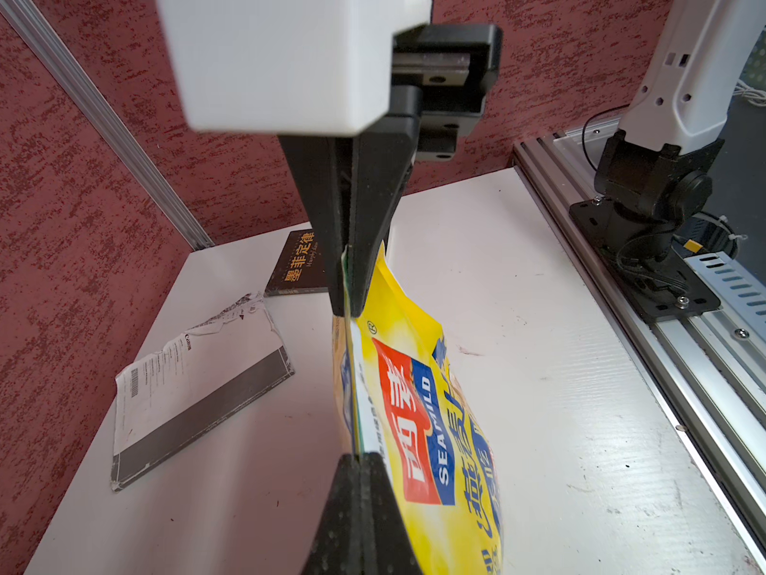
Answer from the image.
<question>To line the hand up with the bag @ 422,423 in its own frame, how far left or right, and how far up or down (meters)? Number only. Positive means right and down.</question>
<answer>+0.031, +0.044</answer>
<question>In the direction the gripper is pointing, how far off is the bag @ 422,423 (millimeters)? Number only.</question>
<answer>53</answer>
